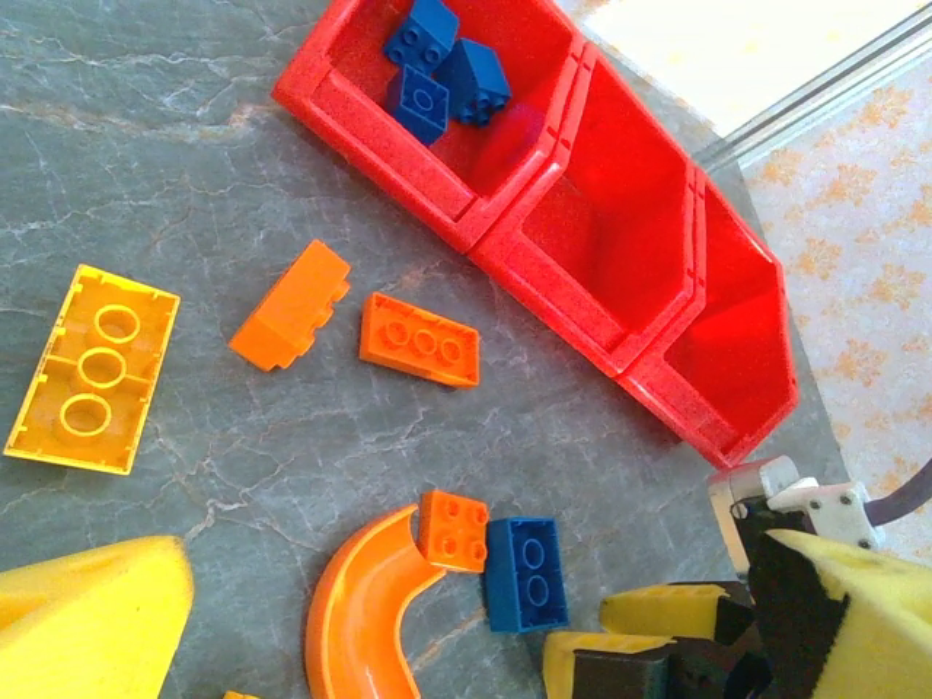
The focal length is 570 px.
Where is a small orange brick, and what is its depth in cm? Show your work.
Position in the image: (452, 538)
Endpoints: (451, 569), (456, 495)
Span in the image = sqrt((456 - 451)^2 + (569 - 495)^2) = 74 px
Physical span ≈ 3.2 cm
Distance = focal length * physical span / span in the image = 570 * 3.2 / 74 = 24.6 cm
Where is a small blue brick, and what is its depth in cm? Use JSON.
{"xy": [474, 79], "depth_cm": 35.5}
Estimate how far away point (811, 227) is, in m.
0.723
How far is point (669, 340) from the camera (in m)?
0.337
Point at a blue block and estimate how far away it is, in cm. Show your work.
Position in the image: (526, 597)
Endpoints: (483, 579), (561, 569)
Span in the image = sqrt((561 - 483)^2 + (579 - 569)^2) = 79 px
Physical span ≈ 3.8 cm
Distance = focal length * physical span / span in the image = 570 * 3.8 / 79 = 27.4 cm
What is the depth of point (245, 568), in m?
0.205
